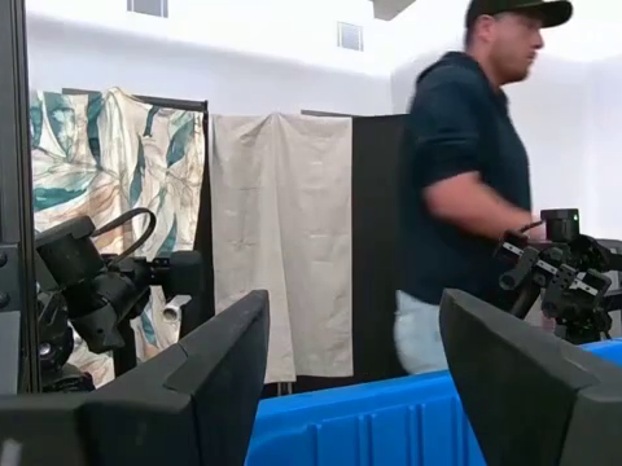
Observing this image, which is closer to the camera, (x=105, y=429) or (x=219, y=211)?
(x=105, y=429)

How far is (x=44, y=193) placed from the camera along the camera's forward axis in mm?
2256

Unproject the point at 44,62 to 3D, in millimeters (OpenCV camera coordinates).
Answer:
(-1642, -1051, 2622)

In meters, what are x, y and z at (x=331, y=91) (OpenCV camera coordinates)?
(0.166, -1.155, 3.433)

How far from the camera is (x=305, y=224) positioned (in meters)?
2.591

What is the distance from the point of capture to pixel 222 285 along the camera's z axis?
2.693 metres

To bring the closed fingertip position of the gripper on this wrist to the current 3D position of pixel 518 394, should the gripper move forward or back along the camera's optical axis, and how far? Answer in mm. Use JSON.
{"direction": "back", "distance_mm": 38}

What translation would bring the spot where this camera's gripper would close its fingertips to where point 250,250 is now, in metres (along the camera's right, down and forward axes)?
(-0.390, 0.091, 2.566)

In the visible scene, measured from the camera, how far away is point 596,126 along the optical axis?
286.7 cm

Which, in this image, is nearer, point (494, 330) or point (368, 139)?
point (494, 330)

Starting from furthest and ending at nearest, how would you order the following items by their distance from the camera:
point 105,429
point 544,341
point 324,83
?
point 324,83 → point 544,341 → point 105,429

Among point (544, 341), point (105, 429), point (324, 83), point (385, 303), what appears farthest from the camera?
point (324, 83)

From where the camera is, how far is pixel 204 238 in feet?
8.629

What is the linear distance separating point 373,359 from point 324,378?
13.30 inches

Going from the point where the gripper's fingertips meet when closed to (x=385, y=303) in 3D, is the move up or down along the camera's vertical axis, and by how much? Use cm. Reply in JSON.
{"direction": "down", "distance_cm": 39.0}

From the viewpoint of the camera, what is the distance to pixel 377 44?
3638 millimetres

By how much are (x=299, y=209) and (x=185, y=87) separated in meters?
1.243

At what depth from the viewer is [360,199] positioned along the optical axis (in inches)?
98.11

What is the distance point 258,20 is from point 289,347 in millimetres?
2421

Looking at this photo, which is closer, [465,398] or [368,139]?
[465,398]

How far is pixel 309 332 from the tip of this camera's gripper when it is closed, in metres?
2.575

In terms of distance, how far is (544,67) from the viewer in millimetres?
2987

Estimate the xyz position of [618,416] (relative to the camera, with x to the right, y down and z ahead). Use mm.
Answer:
(38, 23, 51)

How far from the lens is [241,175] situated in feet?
8.771

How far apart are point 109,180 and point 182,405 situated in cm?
260.8

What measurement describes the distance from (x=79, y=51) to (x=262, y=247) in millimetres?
1715

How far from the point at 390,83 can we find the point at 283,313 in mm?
2241
